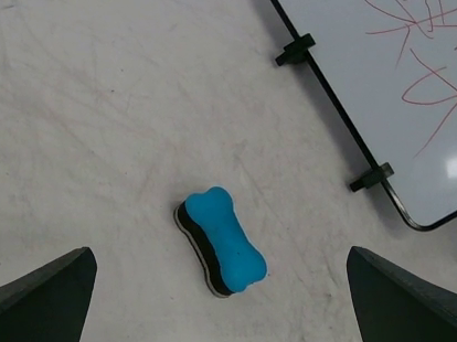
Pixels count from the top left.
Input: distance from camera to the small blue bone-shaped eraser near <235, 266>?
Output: 28.3 cm
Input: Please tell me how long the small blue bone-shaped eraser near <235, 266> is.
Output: 7.0 cm
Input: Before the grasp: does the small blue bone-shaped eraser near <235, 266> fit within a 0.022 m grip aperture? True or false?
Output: False
